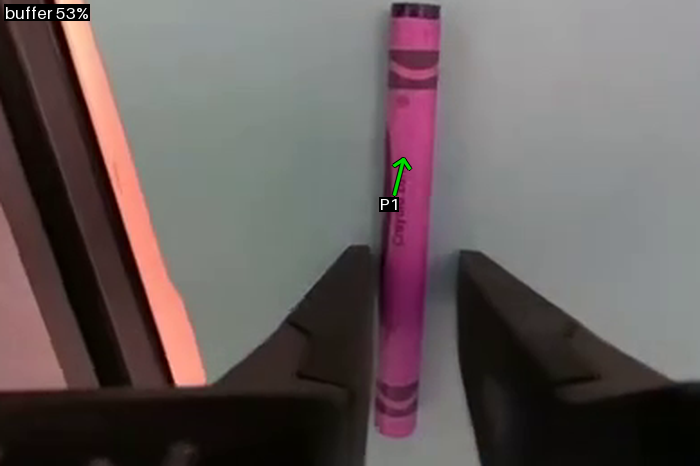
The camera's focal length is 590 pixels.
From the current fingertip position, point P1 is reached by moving 0.3 cm to the left, 2.5 cm up and 0.5 cm back.
